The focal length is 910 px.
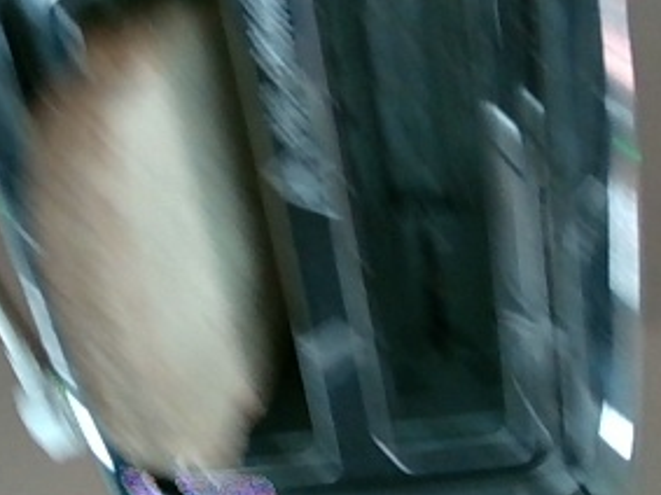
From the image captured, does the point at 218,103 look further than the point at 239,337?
No

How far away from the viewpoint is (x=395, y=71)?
8.11 inches

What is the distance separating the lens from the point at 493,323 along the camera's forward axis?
0.775 feet

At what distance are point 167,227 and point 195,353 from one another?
0.107ft

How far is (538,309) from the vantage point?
23.1 cm

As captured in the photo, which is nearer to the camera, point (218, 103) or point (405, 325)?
point (218, 103)

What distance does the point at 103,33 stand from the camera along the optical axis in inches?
7.48

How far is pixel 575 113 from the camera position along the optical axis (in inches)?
7.98

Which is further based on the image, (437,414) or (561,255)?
(437,414)

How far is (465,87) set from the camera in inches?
7.98

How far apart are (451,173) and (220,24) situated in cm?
6.5

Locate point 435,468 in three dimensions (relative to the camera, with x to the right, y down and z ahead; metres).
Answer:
(0.028, 0.060, 0.254)

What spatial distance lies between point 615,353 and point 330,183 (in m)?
0.087

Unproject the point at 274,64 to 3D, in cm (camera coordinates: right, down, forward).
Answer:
(-1.3, -4.1, 19.9)

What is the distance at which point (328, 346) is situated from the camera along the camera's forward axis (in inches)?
9.35

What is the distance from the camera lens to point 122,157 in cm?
18.3

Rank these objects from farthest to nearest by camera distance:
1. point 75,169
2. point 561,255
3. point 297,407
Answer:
point 297,407
point 561,255
point 75,169

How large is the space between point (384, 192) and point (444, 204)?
1.5 centimetres

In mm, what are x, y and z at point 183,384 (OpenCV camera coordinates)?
(-34, 31, 210)

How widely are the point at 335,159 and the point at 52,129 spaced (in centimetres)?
6.8

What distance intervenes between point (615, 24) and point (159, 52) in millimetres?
98

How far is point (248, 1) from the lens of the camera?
0.623 ft

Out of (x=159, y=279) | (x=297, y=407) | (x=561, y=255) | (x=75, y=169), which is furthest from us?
(x=297, y=407)
